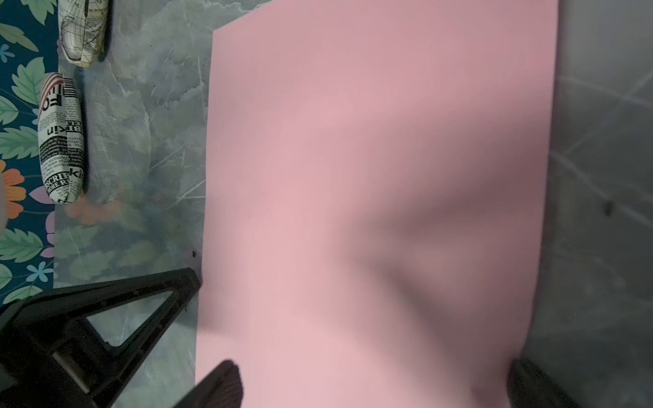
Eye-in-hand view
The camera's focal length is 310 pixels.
Camera-to-pixel (107,169) range in centimeters? -> approx. 38.3 centimeters
What's the camera's distance to pixel (337,340) in centimeters? -> approx. 13.8 centimeters
I'd like the distance from the camera to pixel (584,127). I need it in centimeters. -> approx. 7.9 centimeters
What's the distance to pixel (34,178) from the camera position in centimeters? -> approx. 61.5 centimeters
Distance between pixel (107,169) and pixel (337,340) please
I need it in centimeters. -> approx. 36.2 centimeters
Need depth of pixel (70,278) from the camera. I need it in centimeters. -> approx. 49.4 centimeters
What's the range from the camera to pixel (79,220) in centimeters? -> approx. 46.5 centimeters
